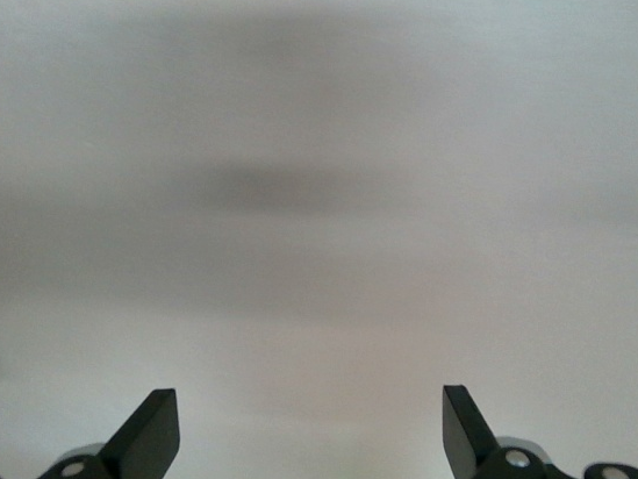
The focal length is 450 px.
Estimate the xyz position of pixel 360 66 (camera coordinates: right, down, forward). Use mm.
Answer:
(30, -123, 316)

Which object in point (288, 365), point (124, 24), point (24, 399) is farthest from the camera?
point (24, 399)

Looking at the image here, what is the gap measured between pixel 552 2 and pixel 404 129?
0.124m

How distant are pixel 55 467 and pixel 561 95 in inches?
13.27

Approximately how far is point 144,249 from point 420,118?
0.889 ft

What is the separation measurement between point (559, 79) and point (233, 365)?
38.8 centimetres

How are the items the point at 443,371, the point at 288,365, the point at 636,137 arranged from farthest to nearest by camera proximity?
the point at 288,365
the point at 443,371
the point at 636,137

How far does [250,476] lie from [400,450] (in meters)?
0.189

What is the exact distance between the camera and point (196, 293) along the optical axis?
433 millimetres

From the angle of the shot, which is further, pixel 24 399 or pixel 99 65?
pixel 24 399

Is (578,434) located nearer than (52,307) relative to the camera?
Yes

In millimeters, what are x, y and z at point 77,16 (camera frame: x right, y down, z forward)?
(-178, -164, 335)

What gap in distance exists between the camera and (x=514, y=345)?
0.400 meters

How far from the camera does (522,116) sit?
1.023 ft

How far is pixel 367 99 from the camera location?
32.5 cm

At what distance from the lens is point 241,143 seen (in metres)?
0.358

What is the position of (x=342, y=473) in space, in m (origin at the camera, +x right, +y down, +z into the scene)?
(0.027, 0.269, 0.517)

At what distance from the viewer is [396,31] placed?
0.302 meters

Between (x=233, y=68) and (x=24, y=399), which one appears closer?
(x=233, y=68)

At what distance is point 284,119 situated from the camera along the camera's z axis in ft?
1.126

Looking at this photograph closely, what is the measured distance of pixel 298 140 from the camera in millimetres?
348

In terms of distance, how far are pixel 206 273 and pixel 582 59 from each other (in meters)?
0.345

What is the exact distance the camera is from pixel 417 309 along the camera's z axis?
400 mm
